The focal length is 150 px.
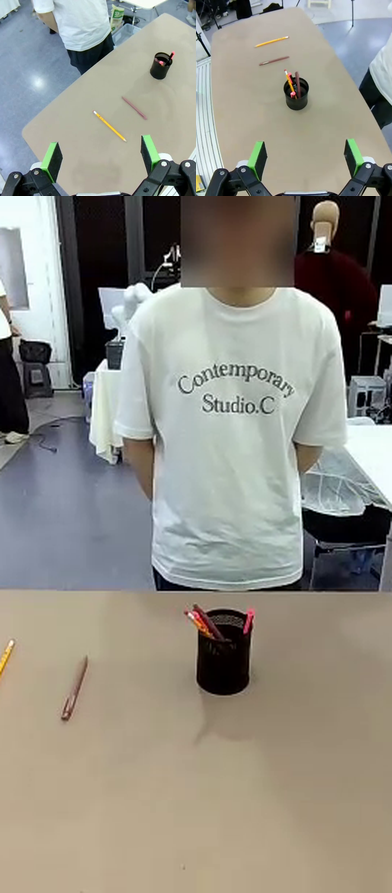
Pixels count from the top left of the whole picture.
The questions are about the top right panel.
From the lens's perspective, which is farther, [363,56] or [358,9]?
[358,9]

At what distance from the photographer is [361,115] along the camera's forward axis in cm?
52.5

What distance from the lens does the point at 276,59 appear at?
660 millimetres

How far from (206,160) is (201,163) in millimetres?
39

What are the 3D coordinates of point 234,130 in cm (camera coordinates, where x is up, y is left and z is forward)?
(-12.1, 22.5, 52.4)

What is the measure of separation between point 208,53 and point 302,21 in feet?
2.911

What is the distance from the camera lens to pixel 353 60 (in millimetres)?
1831

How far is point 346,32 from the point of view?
210.1 cm

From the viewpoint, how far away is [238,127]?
52.8cm

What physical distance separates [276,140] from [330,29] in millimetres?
2141

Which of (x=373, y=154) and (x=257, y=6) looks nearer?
(x=373, y=154)

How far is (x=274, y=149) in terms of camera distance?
48.9 cm

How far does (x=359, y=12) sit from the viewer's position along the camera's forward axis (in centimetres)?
237.3

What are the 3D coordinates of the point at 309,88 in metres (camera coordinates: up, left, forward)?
(0.037, -0.062, 0.588)

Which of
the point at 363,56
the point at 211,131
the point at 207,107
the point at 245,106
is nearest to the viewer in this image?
the point at 245,106

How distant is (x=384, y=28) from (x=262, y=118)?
9.251 feet

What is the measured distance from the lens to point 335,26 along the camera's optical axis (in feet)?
7.123

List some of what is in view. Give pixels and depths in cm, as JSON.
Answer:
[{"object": "holder", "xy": [296, 98], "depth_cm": 50.8}]
